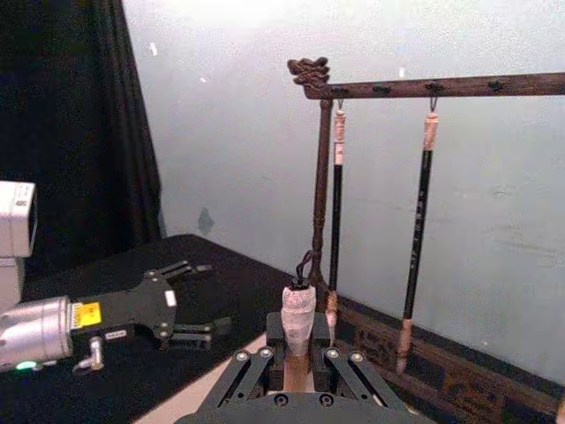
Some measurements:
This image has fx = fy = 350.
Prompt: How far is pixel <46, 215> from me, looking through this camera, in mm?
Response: Approximately 836mm

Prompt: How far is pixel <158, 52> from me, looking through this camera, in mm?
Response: Approximately 812mm

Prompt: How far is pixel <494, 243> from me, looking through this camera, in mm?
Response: Approximately 427mm

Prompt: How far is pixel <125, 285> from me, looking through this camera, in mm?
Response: Approximately 663mm

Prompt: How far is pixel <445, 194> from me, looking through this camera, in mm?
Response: Approximately 453mm

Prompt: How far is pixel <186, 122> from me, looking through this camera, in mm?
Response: Approximately 807mm

